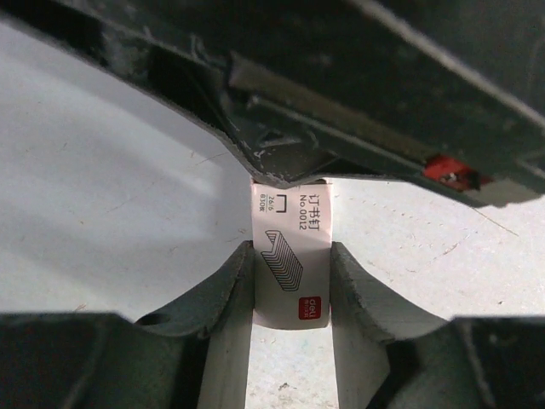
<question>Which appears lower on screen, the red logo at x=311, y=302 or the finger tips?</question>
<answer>the red logo at x=311, y=302</answer>
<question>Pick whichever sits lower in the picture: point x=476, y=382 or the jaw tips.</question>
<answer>point x=476, y=382</answer>
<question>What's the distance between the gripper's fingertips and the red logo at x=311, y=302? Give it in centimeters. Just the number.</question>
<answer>2.3</answer>
